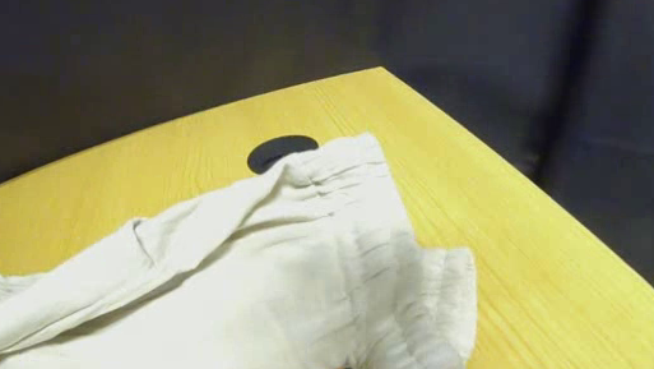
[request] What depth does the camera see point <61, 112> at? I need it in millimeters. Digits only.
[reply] 342
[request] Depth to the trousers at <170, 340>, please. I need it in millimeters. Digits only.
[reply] 165
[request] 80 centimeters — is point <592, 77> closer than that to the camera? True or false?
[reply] true
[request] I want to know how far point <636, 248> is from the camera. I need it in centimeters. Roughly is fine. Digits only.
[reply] 41
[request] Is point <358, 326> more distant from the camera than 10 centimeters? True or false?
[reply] true
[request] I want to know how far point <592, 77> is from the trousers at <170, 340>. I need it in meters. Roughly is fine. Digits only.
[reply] 0.45
